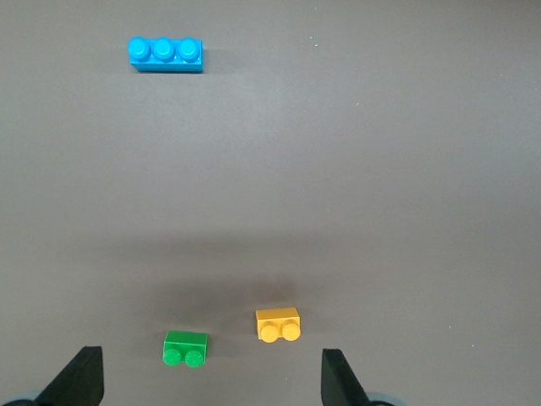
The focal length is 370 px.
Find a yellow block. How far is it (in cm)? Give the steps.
Pixel: (277, 324)
Endpoints: (256, 327), (300, 323)
Span in pixels = sqrt((300 - 256)^2 + (327 - 323)^2) = 44 px
Physical span ≈ 6.4 cm
Distance from the camera = focal length * physical span / span in pixels = 370 * 6.4 / 44 = 53.8 cm
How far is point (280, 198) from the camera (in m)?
0.552
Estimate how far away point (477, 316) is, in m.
0.590
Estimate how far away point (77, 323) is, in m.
0.575
